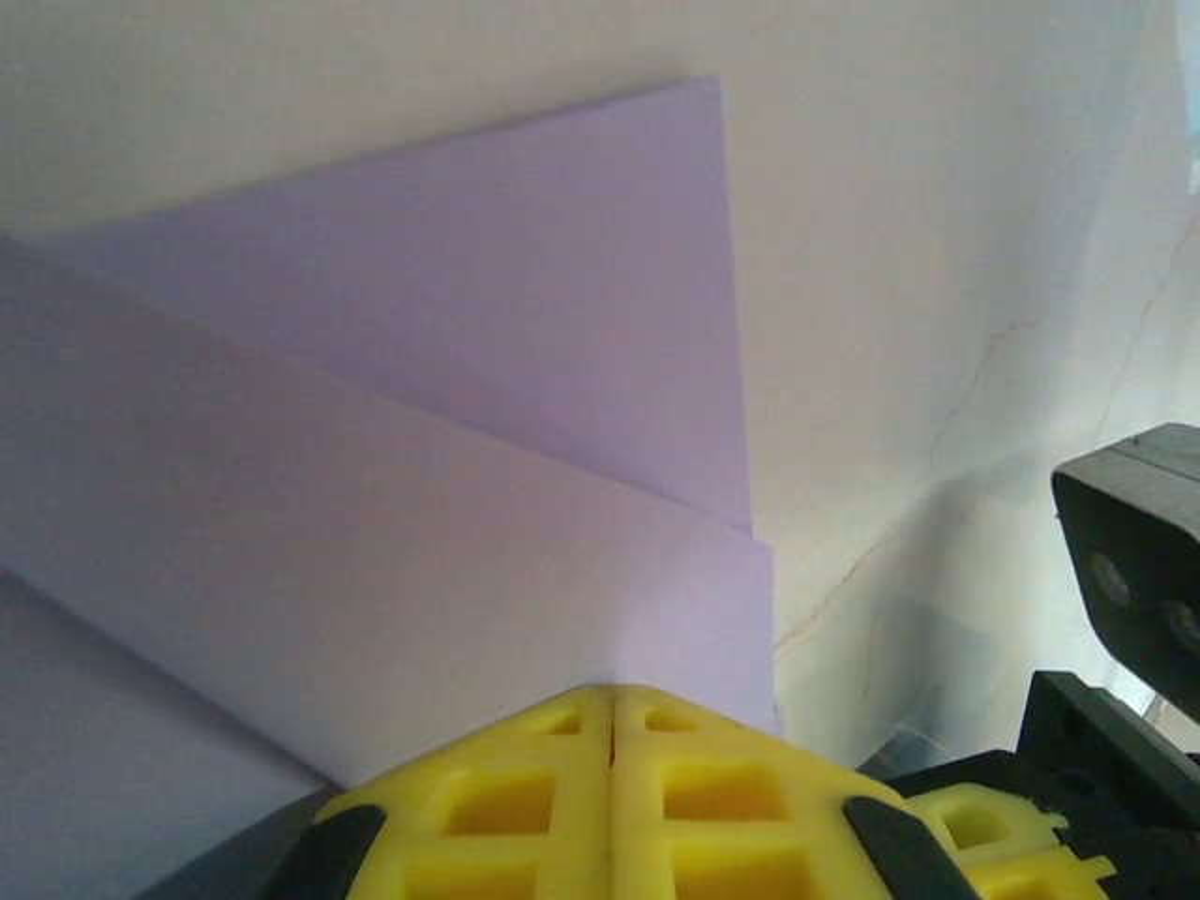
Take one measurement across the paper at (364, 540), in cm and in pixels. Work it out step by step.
Actual size: about 3.2 cm
Endpoints: (284, 747), (416, 410)
Size in pixels = sqrt((416 - 284)^2 + (747 - 410)^2) = 362 px
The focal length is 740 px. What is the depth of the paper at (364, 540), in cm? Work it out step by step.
Depth = focal length * actual size / size in pixels = 740 * 3.2 / 362 = 6.5 cm
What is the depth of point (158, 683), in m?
0.057
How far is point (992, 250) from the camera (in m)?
0.139
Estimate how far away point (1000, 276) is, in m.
0.144
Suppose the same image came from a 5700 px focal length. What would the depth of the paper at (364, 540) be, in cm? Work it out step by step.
Depth = focal length * actual size / size in pixels = 5700 * 3.2 / 362 = 50.4 cm
